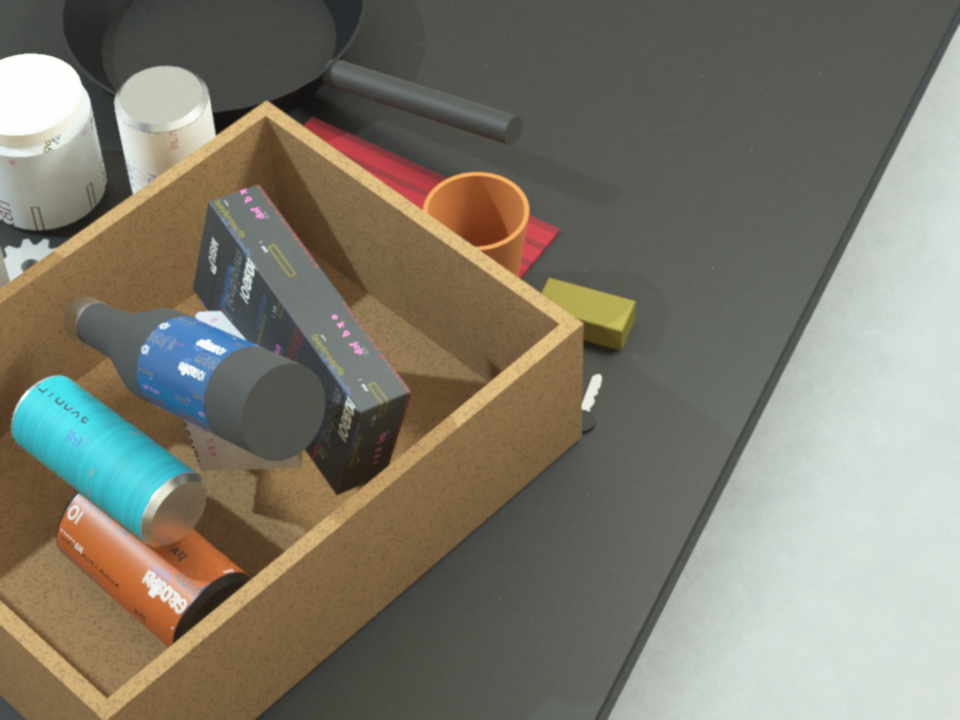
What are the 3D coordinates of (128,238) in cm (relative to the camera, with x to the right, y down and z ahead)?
(-23.9, -8.2, 155.9)

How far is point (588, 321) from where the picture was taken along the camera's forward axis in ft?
5.267

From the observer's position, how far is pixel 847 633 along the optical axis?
219.2 centimetres

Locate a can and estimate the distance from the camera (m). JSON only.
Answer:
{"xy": [147, 571], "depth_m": 1.426}

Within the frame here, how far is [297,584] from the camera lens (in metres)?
1.378

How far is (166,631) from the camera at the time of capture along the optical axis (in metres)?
1.420

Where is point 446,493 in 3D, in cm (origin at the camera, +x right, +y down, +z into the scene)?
(-2.1, 8.5, 145.9)

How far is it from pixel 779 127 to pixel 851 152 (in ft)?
0.193

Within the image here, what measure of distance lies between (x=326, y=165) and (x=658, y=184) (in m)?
0.276

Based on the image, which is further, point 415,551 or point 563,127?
point 563,127

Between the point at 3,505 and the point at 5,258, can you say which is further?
the point at 5,258

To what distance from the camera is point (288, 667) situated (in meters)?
1.428

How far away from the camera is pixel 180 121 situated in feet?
5.237

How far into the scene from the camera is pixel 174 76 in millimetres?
1623

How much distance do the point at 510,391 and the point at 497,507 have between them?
11.1 cm

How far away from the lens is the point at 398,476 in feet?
4.591

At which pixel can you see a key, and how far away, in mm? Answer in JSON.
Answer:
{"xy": [589, 404], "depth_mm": 1583}

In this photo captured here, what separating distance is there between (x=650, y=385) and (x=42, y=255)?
0.451 meters

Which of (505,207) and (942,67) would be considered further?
(942,67)
